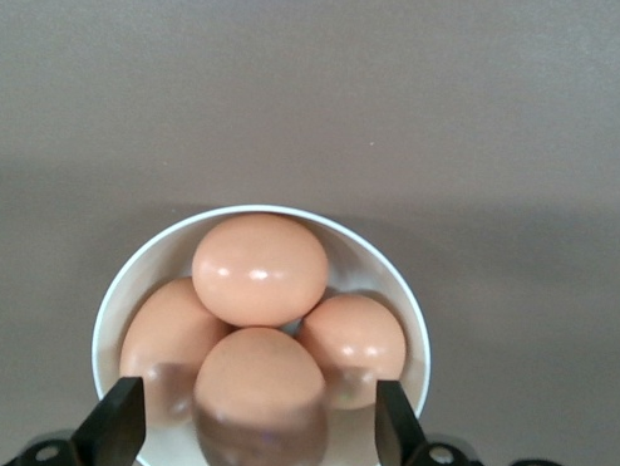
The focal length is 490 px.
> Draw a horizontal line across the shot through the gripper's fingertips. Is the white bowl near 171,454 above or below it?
below
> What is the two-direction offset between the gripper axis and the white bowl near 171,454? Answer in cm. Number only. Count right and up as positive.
-3.7, -3.3
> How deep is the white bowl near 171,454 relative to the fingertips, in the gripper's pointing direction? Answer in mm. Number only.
19
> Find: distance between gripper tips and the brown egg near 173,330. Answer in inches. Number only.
1.6
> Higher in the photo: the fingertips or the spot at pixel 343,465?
the fingertips
